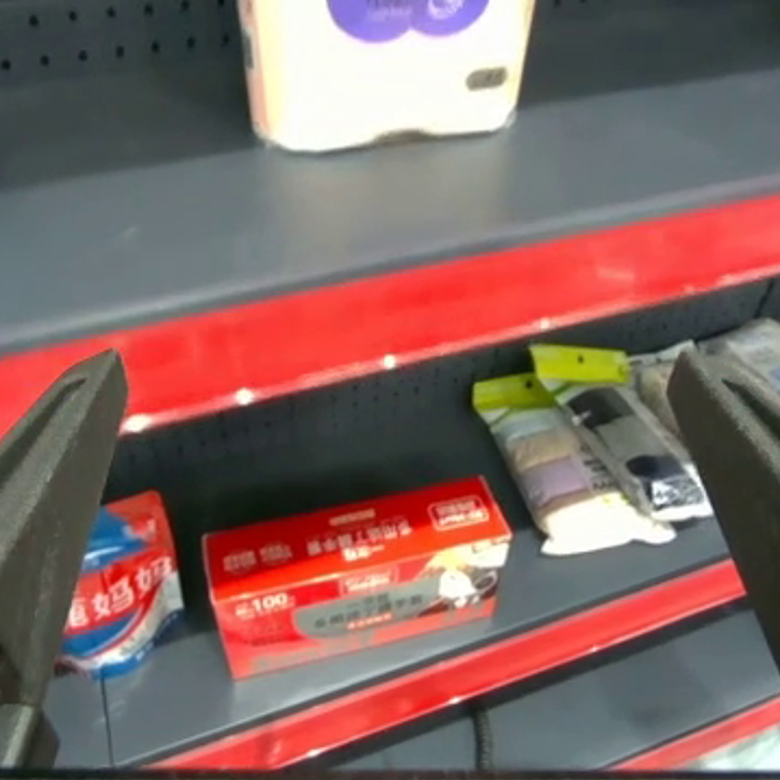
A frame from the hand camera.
Provide the 3D position vector of the twin pack in the camera's frame, axes x right, y down, z forward, in cm. Answer: (-17.0, 15.7, 55.3)
